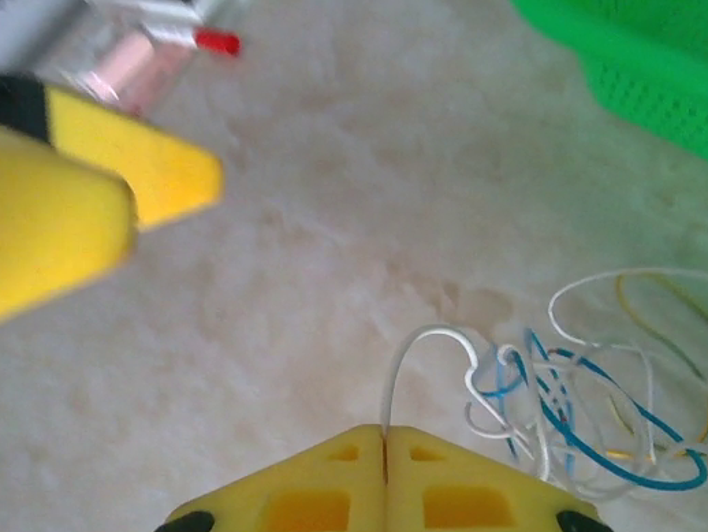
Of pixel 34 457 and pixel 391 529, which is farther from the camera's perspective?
pixel 34 457

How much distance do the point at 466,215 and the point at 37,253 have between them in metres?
0.243

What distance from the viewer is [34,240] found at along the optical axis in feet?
0.268

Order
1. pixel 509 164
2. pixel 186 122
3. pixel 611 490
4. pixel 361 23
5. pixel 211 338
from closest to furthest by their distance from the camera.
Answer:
pixel 611 490 → pixel 509 164 → pixel 211 338 → pixel 361 23 → pixel 186 122

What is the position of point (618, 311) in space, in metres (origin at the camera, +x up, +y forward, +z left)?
(-0.021, 0.247, -0.124)

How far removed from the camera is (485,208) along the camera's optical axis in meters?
0.294

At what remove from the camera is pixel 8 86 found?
0.181 meters

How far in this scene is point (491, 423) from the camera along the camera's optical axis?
0.818ft

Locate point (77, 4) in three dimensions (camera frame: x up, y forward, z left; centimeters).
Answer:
(28.1, 57.9, 29.7)

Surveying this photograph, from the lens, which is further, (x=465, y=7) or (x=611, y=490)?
(x=465, y=7)

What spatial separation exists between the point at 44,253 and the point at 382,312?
22.1 cm

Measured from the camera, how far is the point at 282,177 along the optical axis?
36.1cm

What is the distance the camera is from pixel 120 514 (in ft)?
0.998

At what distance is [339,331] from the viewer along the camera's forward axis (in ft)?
0.978

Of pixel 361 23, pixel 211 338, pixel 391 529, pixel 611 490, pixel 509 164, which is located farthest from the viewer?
pixel 361 23

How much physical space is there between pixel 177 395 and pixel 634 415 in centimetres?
24.5

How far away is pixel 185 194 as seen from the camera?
190mm

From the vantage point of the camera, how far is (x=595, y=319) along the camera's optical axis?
24.9 cm

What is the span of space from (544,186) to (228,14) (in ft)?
1.027

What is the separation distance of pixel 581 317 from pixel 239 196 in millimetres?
231

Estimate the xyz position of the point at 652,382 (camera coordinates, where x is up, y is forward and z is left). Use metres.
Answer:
(-0.051, 0.230, -0.131)

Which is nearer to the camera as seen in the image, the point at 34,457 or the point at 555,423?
the point at 555,423

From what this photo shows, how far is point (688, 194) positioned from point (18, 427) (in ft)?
1.376
